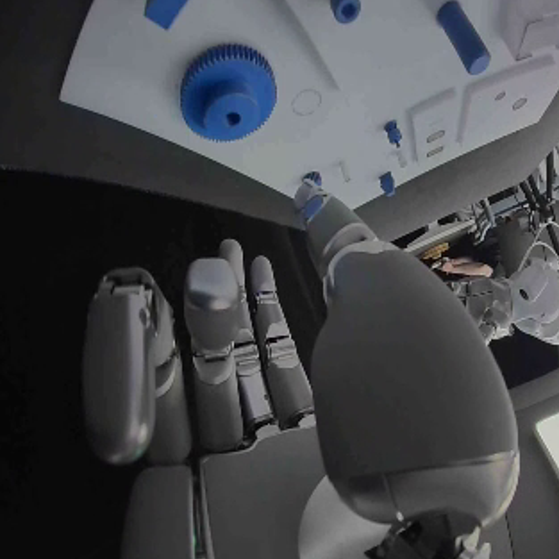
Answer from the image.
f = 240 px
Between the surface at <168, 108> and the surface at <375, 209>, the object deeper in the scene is the surface at <375, 209>.
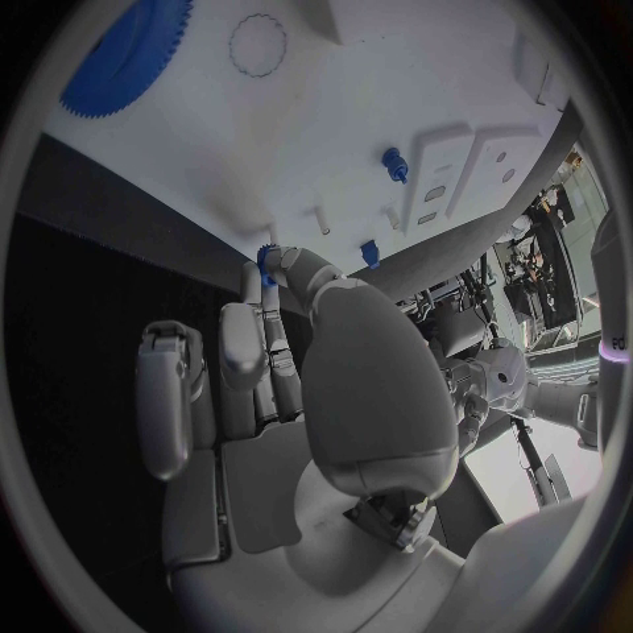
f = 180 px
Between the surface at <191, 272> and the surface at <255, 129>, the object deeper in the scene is the surface at <191, 272>.
